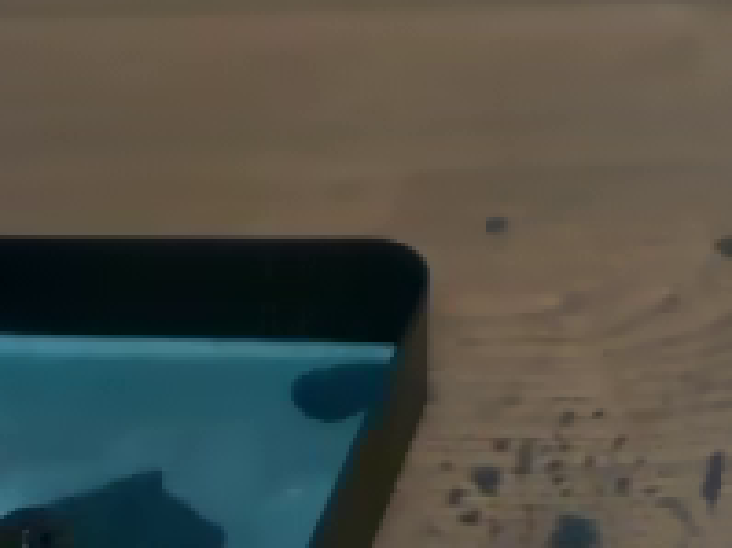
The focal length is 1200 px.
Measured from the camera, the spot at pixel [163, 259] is 15.8 inches away.
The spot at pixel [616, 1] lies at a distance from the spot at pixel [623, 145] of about 6.1 inches.
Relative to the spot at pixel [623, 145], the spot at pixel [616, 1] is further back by 4.9 inches.
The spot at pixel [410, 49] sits 23.7 inches from the camera.
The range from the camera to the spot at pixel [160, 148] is 21.9 inches.
